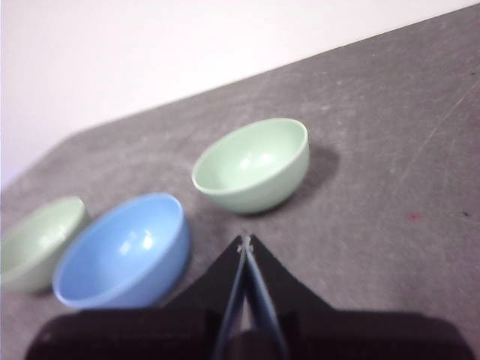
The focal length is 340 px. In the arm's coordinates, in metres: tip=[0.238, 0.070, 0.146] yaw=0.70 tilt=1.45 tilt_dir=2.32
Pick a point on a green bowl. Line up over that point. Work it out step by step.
Green bowl: at (252, 169)
Where the gripper would land: below the picture
Gap right in the picture: about -0.029 m
Gap up in the picture: about 0.282 m
Picture right, in the arm's axes = (cos(yaw), sin(yaw)) = (cos(0.70), sin(0.70)) = (0.765, 0.644)
Picture up, in the arm's axes = (-sin(yaw), cos(yaw)) = (-0.644, 0.765)
Move = gap right * picture right + gap up * picture up = -0.029 * (0.765, 0.644) + 0.282 * (-0.644, 0.765) = (-0.204, 0.197) m
New position = tip + move = (0.238, 0.070) + (-0.204, 0.197) = (0.034, 0.267) m
Distance to move = sqrt((-0.204)^2 + 0.197^2) = 0.284 m
Lined up before moving (within 0.02 m)? 0.284 >= 0.02, so no
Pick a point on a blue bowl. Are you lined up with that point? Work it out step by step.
Blue bowl: at (125, 262)
Where the gripper would land: below the picture
Gap right in the picture: about -0.187 m
Gap up in the picture: about 0.185 m
Picture right, in the arm's axes = (cos(yaw), sin(yaw)) = (cos(0.70), sin(0.70)) = (0.765, 0.644)
Picture up, in the arm's axes = (-sin(yaw), cos(yaw)) = (-0.644, 0.765)
Move = gap right * picture right + gap up * picture up = -0.187 * (0.765, 0.644) + 0.185 * (-0.644, 0.765) = (-0.262, 0.021) m
New position = tip + move = (0.238, 0.070) + (-0.262, 0.021) = (-0.024, 0.091) m
Distance to move = sqrt((-0.262)^2 + 0.021^2) = 0.263 m
Lined up (within 0.02 m)? 0.263 >= 0.02, so no
